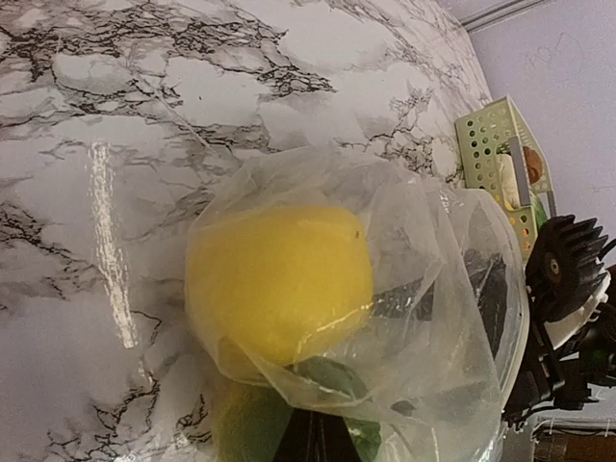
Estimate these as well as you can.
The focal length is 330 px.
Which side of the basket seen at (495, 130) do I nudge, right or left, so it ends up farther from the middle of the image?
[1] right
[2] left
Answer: 2
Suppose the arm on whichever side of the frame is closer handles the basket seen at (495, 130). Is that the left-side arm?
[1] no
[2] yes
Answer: 1
